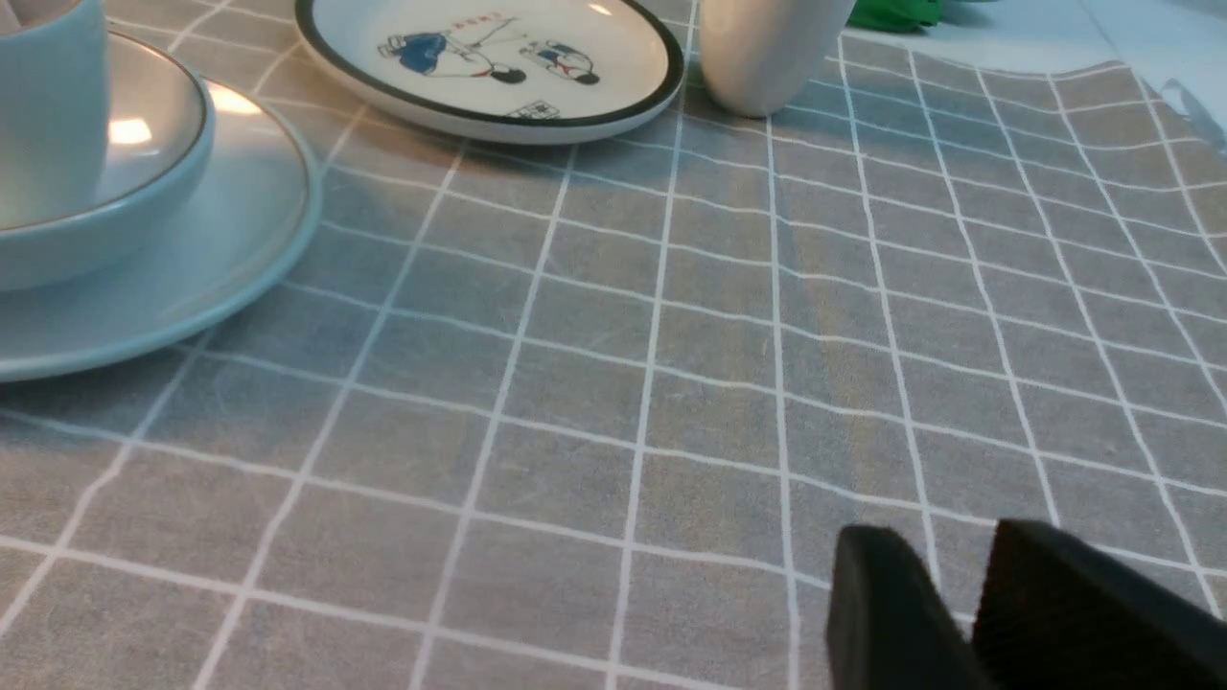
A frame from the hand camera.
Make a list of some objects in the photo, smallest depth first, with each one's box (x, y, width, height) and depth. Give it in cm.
white cup: [0, 0, 109, 232], 24.1 cm
light blue bowl: [0, 33, 215, 258], 29.3 cm
white plate: [0, 80, 321, 301], 30.7 cm
white cup: [699, 0, 155, 118], 43.8 cm
white plate: [296, 0, 387, 145], 44.9 cm

